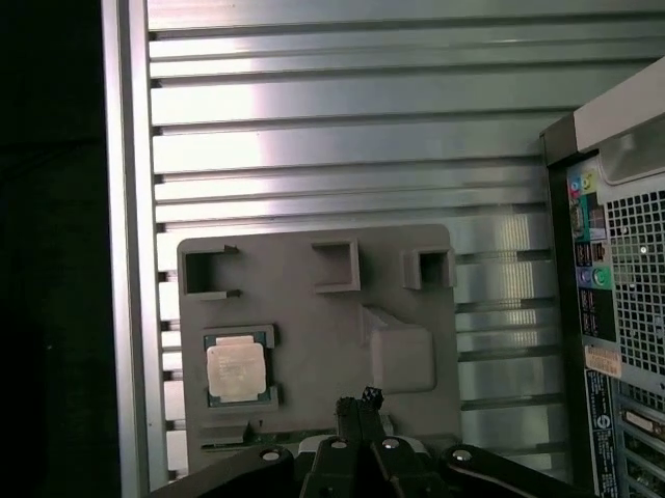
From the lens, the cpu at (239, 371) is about 0.309 m away.
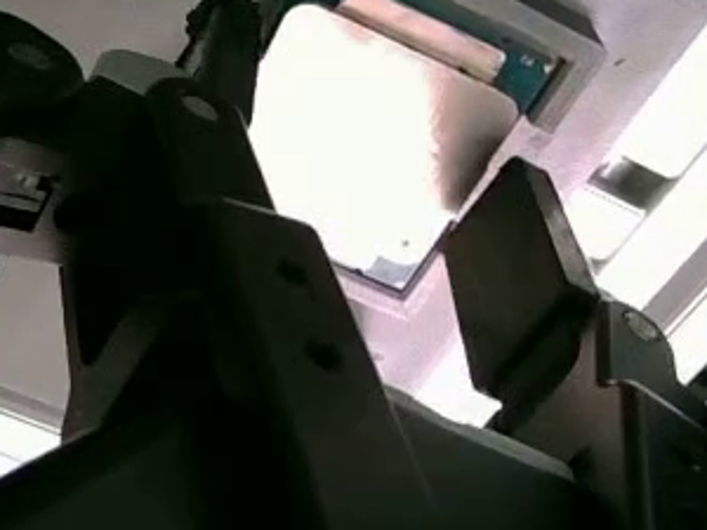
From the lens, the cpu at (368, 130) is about 0.156 m away.
